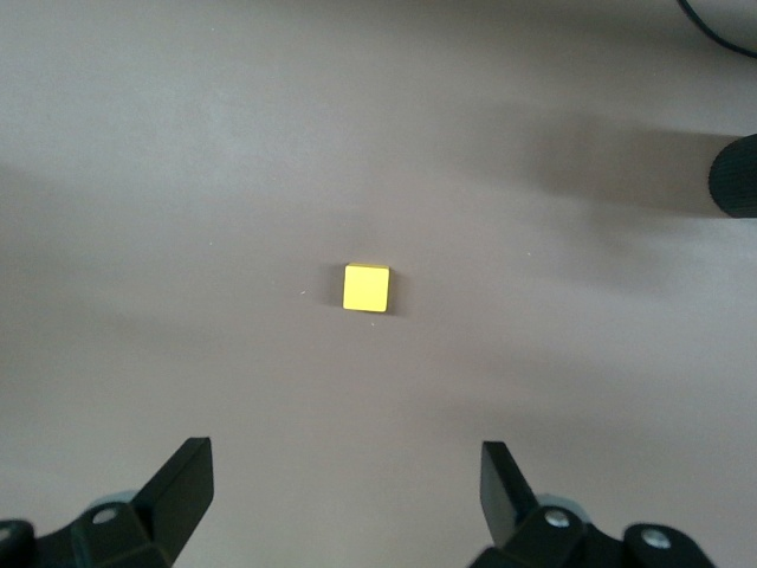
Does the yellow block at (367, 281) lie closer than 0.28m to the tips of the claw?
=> No
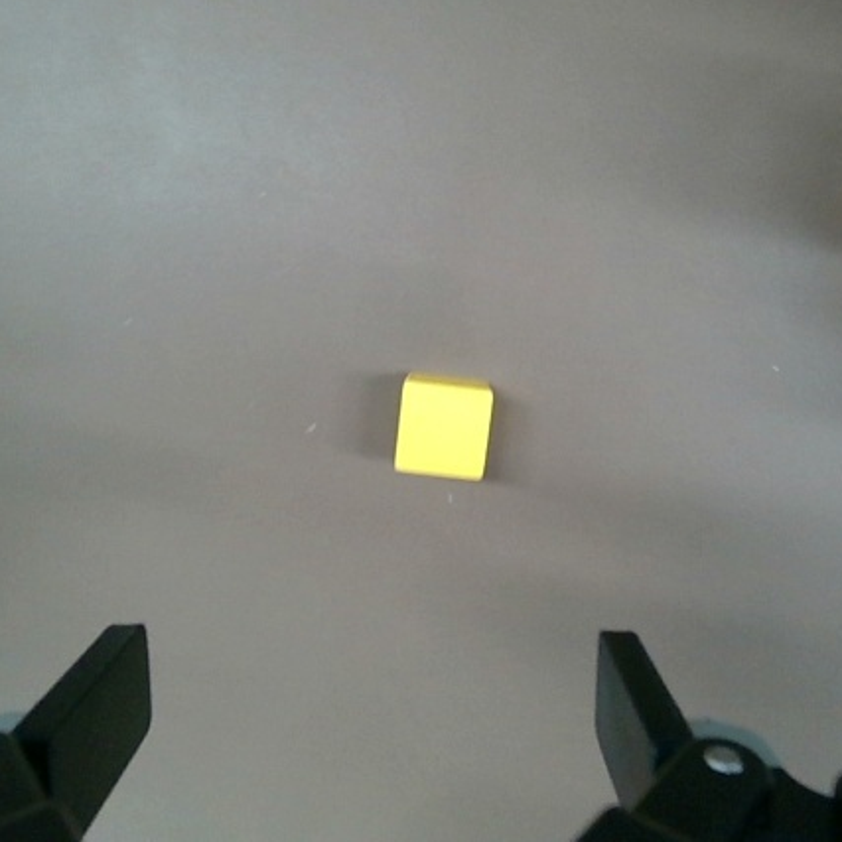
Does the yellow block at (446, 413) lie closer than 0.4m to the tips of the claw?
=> Yes
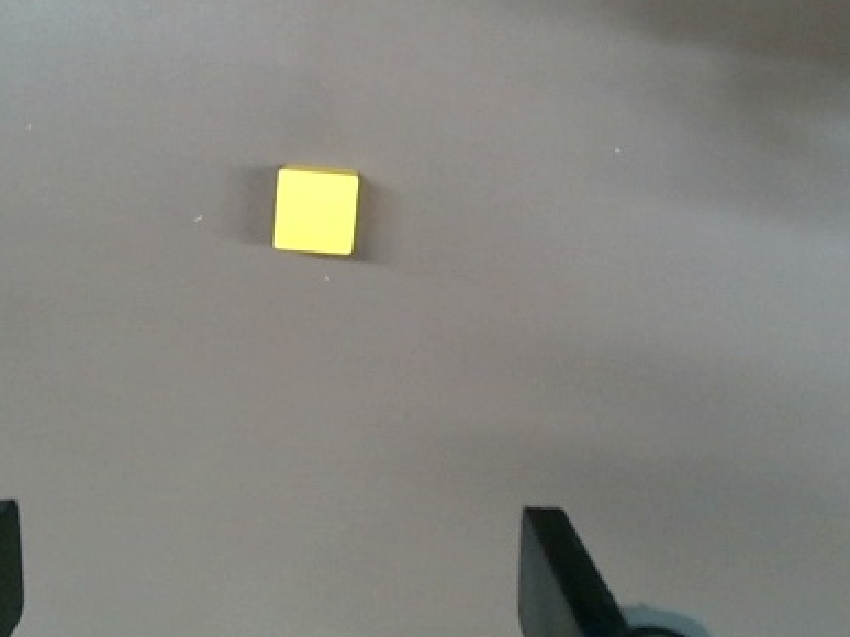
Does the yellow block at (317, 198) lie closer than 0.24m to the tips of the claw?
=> No
